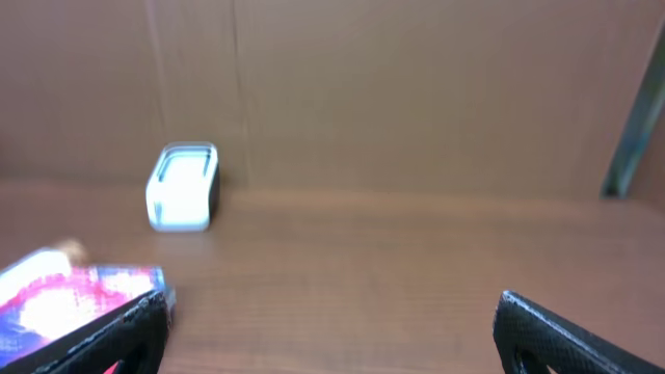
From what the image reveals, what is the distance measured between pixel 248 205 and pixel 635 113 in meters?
0.68

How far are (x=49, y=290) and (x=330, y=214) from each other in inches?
14.38

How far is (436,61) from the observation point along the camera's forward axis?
555 mm

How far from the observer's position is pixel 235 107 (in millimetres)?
600

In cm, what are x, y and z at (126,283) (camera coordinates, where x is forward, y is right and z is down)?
(30.6, -18.6, 8.9)

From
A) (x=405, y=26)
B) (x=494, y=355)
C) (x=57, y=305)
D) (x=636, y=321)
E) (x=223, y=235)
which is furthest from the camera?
(x=405, y=26)

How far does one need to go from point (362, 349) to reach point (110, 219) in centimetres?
44.3

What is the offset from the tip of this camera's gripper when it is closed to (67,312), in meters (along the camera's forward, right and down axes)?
(0.174, -0.211, 0.067)

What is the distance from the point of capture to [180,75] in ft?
1.91

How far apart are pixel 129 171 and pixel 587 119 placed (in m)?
0.85

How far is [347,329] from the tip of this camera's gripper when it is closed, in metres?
0.26

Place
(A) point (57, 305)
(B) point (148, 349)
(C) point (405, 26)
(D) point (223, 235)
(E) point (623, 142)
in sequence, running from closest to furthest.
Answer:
(B) point (148, 349), (A) point (57, 305), (D) point (223, 235), (C) point (405, 26), (E) point (623, 142)

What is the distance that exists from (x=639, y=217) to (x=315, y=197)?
555 millimetres

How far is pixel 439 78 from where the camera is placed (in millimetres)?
566

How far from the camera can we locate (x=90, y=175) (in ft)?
2.18

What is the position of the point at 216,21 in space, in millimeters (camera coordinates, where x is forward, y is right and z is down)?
(546, -184, -268)

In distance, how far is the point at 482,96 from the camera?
1.883 feet

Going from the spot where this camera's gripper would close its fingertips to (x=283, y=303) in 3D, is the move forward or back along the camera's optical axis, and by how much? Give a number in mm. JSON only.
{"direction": "forward", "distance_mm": 269}

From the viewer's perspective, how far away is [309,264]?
430 mm

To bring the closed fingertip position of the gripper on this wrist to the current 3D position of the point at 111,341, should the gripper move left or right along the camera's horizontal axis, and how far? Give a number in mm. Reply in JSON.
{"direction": "left", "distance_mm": 47}

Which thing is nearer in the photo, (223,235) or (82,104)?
(223,235)

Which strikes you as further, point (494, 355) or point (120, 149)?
point (120, 149)

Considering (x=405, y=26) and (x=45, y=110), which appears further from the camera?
(x=45, y=110)

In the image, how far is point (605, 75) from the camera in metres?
0.55

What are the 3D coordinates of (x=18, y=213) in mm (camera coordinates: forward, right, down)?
(538, -502, 45)

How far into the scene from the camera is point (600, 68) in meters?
0.55

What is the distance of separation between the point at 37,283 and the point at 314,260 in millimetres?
280
